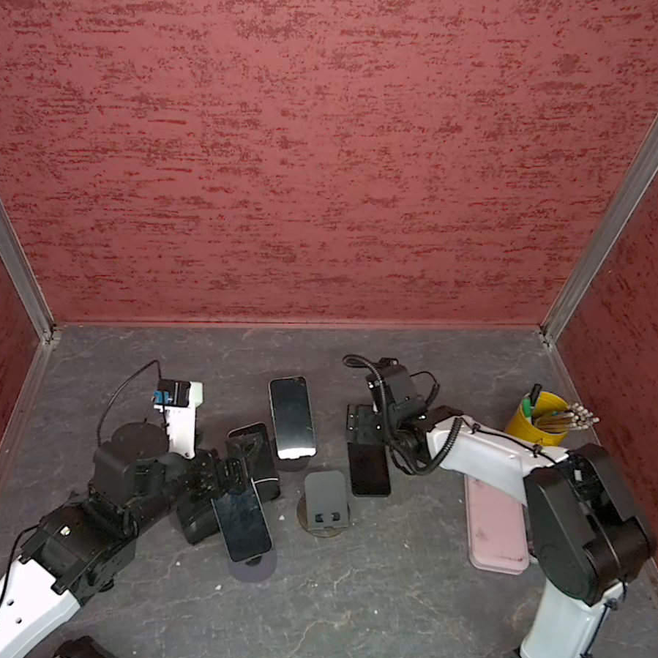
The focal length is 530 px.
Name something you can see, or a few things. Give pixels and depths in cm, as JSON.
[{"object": "bundle of coloured pencils", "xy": [576, 417], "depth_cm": 86.4}, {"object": "round base phone stand", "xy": [257, 568], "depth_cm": 87.9}]
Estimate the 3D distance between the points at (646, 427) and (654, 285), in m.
0.257
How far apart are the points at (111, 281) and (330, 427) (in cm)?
57.5
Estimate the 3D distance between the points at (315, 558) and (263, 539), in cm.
11.8
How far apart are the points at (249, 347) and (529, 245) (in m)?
0.628
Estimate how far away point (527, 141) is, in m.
0.923
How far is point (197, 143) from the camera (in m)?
0.921
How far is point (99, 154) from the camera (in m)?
0.943
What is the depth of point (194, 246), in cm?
108.6
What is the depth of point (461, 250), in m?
1.106
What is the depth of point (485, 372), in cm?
116.0
